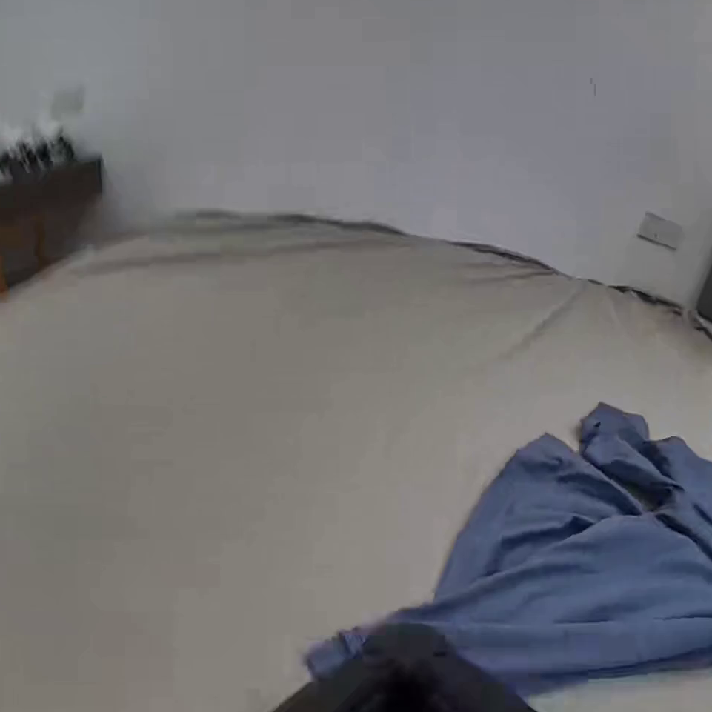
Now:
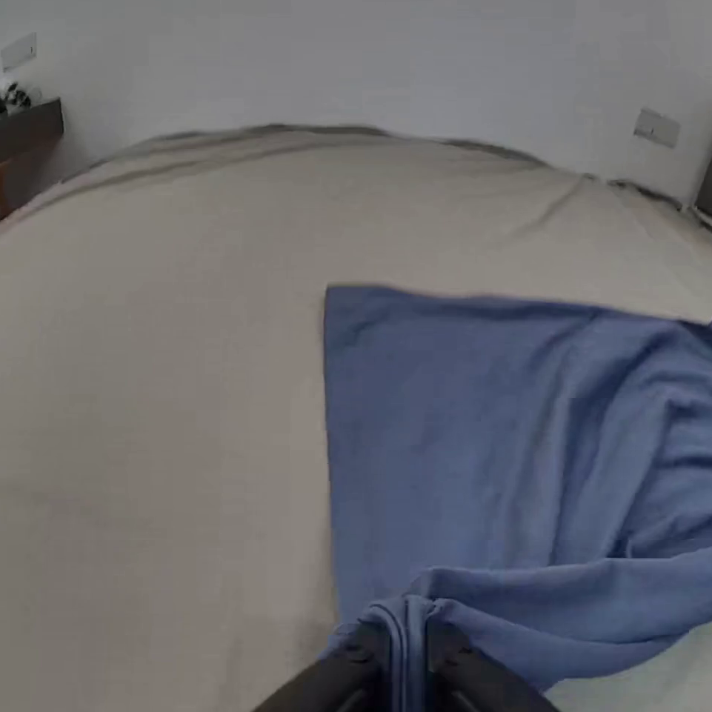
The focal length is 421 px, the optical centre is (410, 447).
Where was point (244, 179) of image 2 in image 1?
[258, 280]
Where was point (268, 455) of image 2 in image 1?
[238, 575]
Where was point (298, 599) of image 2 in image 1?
[246, 696]
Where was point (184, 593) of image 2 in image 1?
[161, 677]
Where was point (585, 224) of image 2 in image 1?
[573, 341]
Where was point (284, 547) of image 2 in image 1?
[241, 654]
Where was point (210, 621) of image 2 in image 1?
[179, 702]
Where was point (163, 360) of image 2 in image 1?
[163, 473]
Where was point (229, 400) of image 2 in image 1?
[213, 521]
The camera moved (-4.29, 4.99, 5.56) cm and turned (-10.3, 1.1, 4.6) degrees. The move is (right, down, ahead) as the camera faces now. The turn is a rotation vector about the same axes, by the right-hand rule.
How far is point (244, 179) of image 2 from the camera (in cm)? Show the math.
Same point in image 1: (258, 280)
Lens distortion: too large to triangulate
Depth by eye ≈ 61.4 cm
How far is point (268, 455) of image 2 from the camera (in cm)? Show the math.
Same point in image 1: (238, 575)
Lens distortion: too large to triangulate
Depth by eye ≈ 25.3 cm
